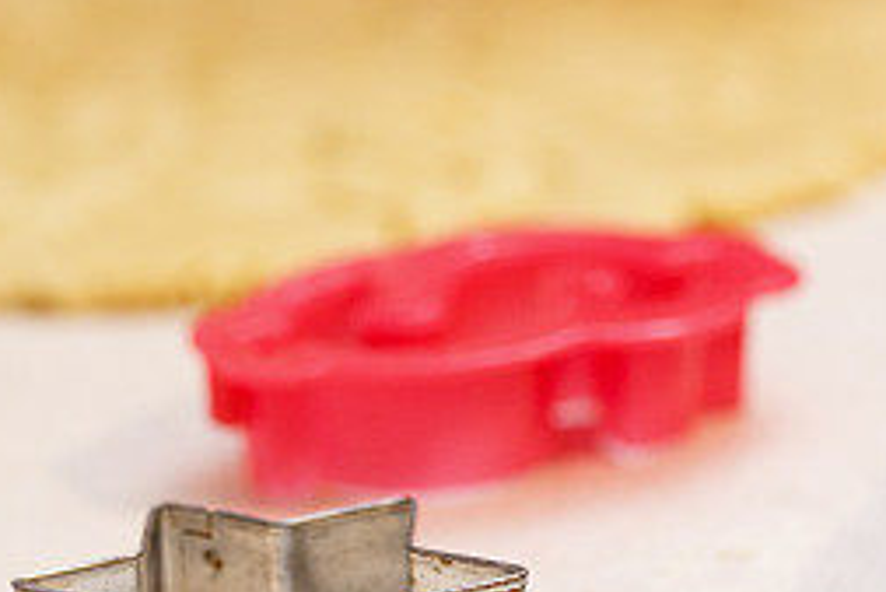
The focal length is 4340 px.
The distance from the camera to the pink plastic cookie cutter seen at (481, 352) is 19.4 inches.
